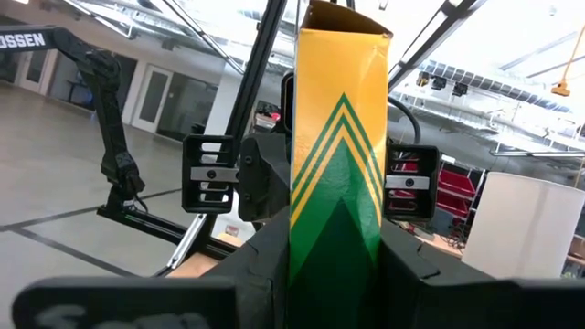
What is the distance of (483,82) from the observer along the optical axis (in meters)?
3.794

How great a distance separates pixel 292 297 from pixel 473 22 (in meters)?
3.796

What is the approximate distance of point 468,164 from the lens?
171.32 inches

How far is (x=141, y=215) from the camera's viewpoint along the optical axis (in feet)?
2.513

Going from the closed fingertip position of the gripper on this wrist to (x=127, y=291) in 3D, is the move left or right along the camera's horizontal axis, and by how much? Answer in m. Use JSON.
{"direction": "left", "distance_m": 0.031}

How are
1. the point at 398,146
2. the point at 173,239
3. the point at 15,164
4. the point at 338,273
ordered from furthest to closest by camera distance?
the point at 15,164 > the point at 173,239 > the point at 398,146 > the point at 338,273

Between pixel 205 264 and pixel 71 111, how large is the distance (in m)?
5.694

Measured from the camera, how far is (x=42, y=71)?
459.0 centimetres

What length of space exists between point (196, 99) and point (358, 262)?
5.089 metres

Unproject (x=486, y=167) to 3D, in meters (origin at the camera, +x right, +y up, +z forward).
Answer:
(2.866, -0.029, 4.359)

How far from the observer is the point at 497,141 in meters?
4.292

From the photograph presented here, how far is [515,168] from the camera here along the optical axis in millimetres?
4367

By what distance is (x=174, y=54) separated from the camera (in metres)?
4.716

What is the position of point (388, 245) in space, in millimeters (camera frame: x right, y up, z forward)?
(23, -20, 73)

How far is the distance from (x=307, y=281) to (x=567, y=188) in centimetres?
62.3

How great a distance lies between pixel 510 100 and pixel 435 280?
5096 millimetres

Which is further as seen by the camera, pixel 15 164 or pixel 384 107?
pixel 15 164

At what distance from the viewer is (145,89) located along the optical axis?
4738 millimetres

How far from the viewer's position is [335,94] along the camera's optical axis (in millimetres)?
81

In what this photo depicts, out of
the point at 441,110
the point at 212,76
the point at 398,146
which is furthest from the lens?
the point at 212,76

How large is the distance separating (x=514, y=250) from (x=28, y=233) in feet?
9.327

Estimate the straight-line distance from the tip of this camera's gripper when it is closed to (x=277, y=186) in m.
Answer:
0.048

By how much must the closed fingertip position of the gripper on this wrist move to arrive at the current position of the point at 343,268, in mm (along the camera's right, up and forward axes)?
(3, -9, -30)

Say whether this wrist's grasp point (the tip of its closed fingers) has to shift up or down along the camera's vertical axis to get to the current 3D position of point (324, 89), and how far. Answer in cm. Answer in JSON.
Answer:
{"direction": "up", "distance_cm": 4.0}

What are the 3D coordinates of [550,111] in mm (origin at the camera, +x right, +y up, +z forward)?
(3576, 750, 4071)

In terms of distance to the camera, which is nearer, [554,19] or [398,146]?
[398,146]

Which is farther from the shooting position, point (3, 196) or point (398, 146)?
point (3, 196)
